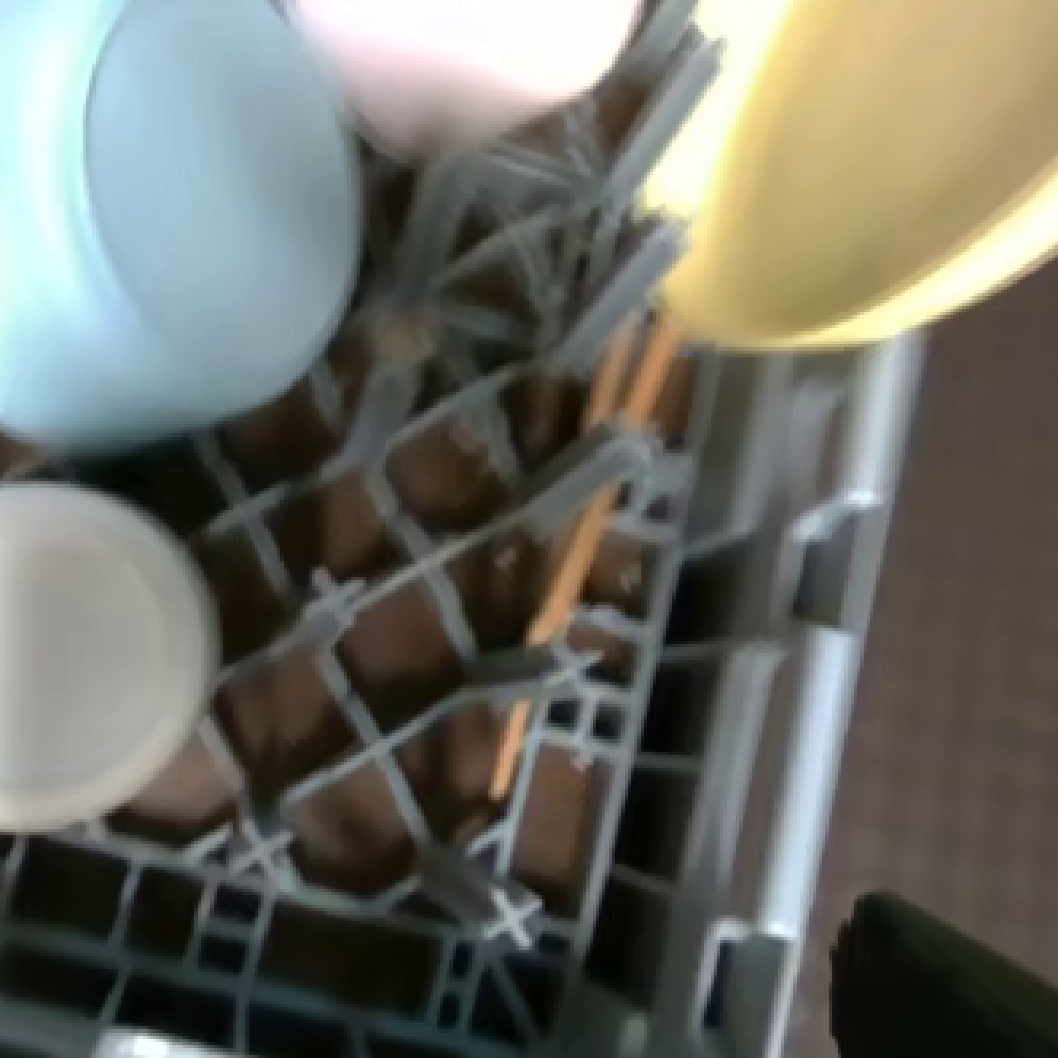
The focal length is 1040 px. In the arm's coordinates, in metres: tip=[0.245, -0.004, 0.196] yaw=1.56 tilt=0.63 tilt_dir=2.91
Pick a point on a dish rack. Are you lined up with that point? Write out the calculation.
Dish rack: pixel (788, 638)
Going straight down, the gripper lands at: (279, 803)
Gap right in the picture ~ 0.111 m
Gap up in the picture ~ 0.041 m
Picture right, in the arm's axes = (cos(yaw), sin(yaw)) = (cos(1.56), sin(1.56)) = (0.011, 1.000)
Picture up, in the arm's axes = (-sin(yaw), cos(yaw)) = (-1.000, 0.011)
Move = gap right * picture right + gap up * picture up = 0.111 * (0.011, 1.000) + 0.041 * (-1.000, 0.011) = (-0.040, 0.111) m
New position = tip + move = (0.245, -0.004) + (-0.040, 0.111) = (0.205, 0.107) m
Distance to move = sqrt((-0.040)**2 + 0.111**2) = 0.118 m
Lined up (within 0.02 m)? 0.118 >= 0.02, so no
